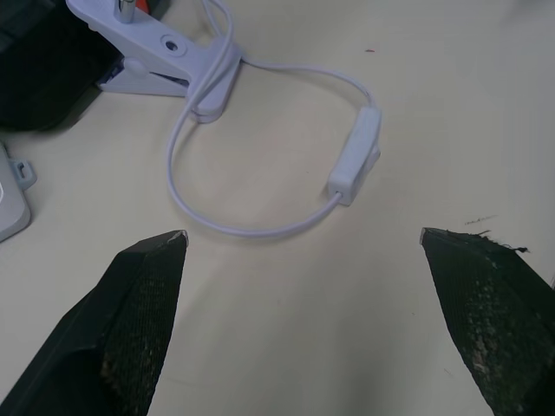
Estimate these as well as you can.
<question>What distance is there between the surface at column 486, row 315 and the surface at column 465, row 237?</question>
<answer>Best guess: 0.022 m.</answer>
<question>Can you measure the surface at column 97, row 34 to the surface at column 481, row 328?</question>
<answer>roughly 0.281 m</answer>
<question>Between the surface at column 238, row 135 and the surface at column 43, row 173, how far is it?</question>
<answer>~0.141 m</answer>
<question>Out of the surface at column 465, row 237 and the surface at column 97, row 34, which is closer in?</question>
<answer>It looks like the surface at column 465, row 237 is nearer.</answer>
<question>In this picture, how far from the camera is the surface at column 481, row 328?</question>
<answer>The depth is 0.074 m.</answer>
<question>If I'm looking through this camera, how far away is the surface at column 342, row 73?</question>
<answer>Roughly 0.252 m.</answer>
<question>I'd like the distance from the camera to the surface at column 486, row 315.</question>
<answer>0.072 m or so.</answer>
